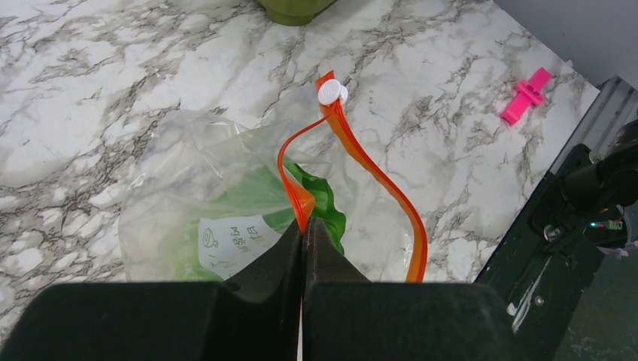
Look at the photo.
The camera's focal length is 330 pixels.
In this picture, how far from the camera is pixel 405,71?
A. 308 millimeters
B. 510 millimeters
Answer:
B. 510 millimeters
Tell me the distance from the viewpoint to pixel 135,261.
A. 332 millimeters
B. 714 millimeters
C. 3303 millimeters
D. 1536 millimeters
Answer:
A. 332 millimeters
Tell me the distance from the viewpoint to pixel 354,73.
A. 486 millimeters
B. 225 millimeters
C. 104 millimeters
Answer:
A. 486 millimeters
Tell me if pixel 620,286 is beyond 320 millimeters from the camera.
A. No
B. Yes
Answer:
B. Yes
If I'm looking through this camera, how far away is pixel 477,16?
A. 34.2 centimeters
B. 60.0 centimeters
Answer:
B. 60.0 centimeters
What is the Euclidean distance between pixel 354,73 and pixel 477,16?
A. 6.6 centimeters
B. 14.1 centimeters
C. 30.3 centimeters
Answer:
C. 30.3 centimeters
